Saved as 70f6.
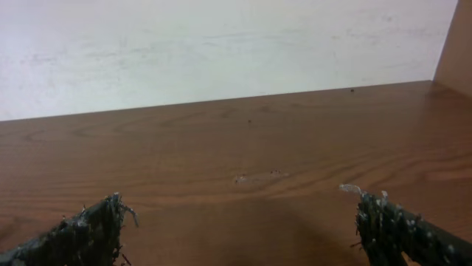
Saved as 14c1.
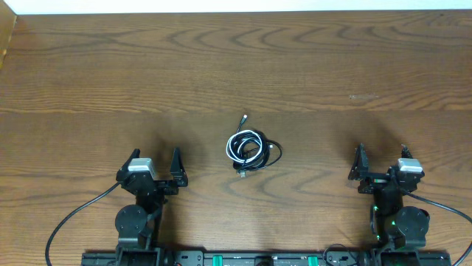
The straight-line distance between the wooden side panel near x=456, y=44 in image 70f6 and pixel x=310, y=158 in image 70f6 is 48.2cm.
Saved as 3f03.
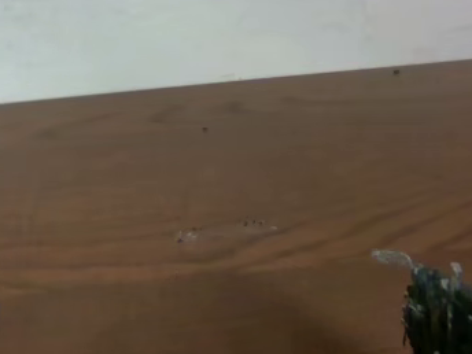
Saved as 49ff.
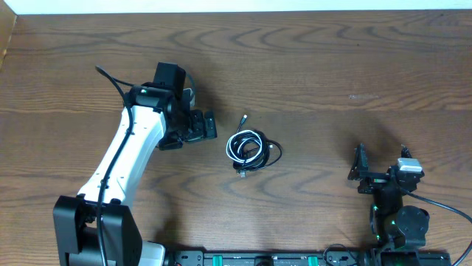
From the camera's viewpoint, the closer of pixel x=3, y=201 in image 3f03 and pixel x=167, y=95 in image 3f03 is pixel x=3, y=201 in image 3f03.
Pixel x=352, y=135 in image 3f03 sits 48.7cm from the camera.
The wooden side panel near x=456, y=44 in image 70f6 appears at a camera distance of 54.1cm.
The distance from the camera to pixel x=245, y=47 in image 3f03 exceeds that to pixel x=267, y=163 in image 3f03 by 13.0cm.
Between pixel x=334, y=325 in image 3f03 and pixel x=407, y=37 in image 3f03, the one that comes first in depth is pixel x=334, y=325 in image 3f03.
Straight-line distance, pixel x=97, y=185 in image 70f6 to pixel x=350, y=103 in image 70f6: 52.5cm.
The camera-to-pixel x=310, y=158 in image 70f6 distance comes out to 38.2cm.
